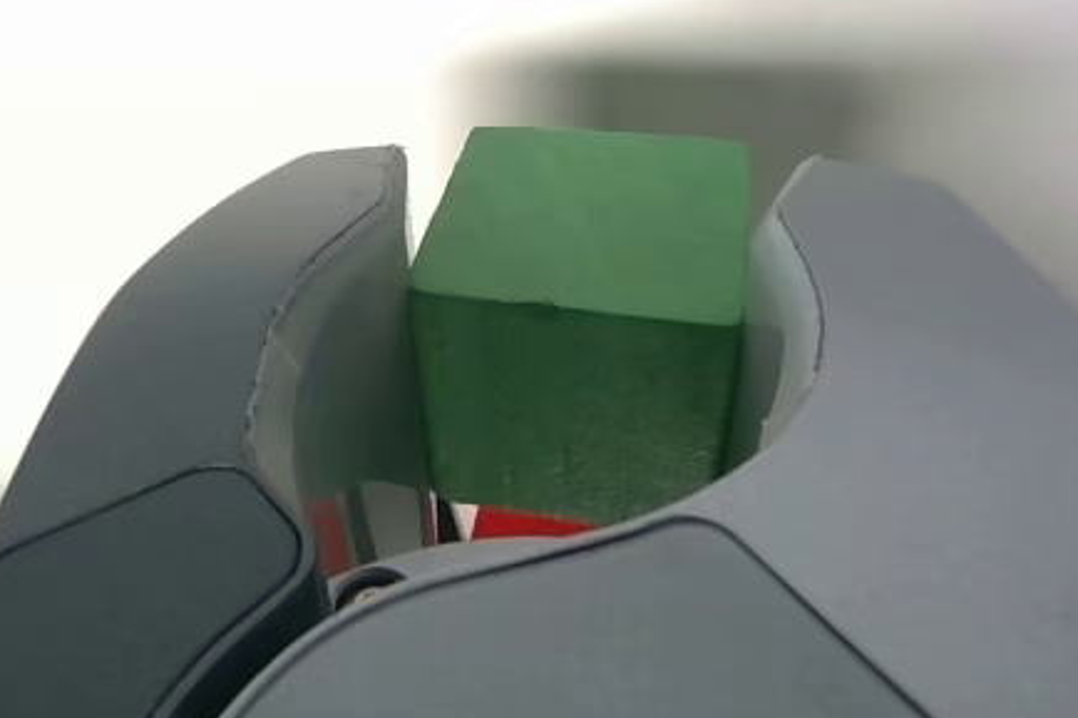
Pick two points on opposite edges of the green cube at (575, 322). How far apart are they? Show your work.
Actual size ≈ 5.0 cm
Edges: (561, 518), (590, 129)
Size in pixels = sqrt((590 - 561)^2 + (518 - 129)^2) = 390 px
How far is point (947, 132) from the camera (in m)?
0.183
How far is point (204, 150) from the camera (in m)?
0.229
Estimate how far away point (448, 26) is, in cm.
19.7
